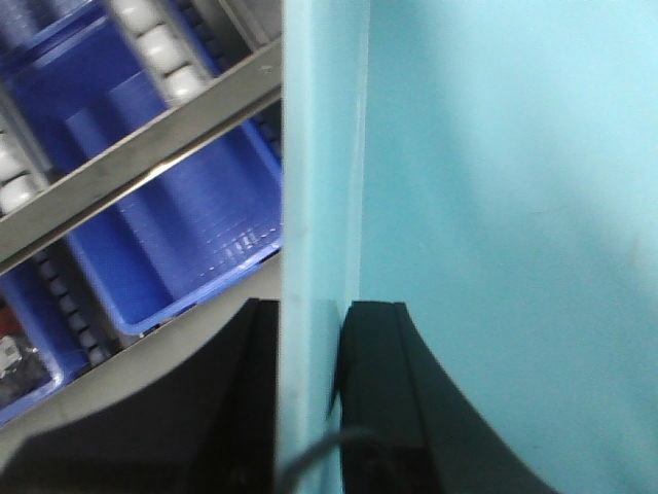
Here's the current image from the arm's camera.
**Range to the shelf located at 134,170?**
0.376 m

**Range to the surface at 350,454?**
0.077 m

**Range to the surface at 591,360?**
0.182 m

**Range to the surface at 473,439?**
0.071 m

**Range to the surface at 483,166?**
0.193 m

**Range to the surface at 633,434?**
0.177 m

